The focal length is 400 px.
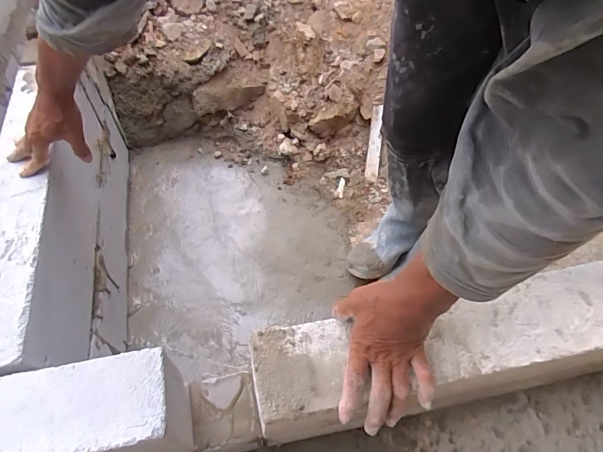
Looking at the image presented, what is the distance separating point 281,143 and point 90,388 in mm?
797

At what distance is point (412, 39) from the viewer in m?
0.558

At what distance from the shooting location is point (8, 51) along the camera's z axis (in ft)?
3.236

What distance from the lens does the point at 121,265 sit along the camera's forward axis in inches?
33.57

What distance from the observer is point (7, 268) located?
489 mm

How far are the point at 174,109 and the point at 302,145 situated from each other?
0.368 metres

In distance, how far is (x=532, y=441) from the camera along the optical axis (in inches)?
31.95

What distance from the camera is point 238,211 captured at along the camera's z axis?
3.322ft

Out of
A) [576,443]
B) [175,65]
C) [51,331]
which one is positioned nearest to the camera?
[51,331]

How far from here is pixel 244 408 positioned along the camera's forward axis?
615 mm

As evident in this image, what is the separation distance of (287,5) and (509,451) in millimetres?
1105

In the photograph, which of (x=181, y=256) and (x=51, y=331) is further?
(x=181, y=256)

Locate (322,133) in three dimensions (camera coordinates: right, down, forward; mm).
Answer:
(52, -247, 1061)

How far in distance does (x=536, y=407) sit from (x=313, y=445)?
43.6cm

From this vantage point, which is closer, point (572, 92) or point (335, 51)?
point (572, 92)

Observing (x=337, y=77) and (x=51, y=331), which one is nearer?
(x=51, y=331)

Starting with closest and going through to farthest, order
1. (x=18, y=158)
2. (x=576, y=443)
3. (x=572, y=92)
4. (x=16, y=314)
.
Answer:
(x=572, y=92)
(x=16, y=314)
(x=18, y=158)
(x=576, y=443)

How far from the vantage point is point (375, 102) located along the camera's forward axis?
104.3cm

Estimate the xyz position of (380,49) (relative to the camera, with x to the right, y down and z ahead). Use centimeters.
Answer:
(19.6, -45.0, 103.1)

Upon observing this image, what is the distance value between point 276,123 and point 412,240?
47.4cm

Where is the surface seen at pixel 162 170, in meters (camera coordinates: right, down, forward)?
(-0.386, -0.154, 1.049)

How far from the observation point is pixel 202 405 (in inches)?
24.03

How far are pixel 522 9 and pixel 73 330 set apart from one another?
0.707 meters
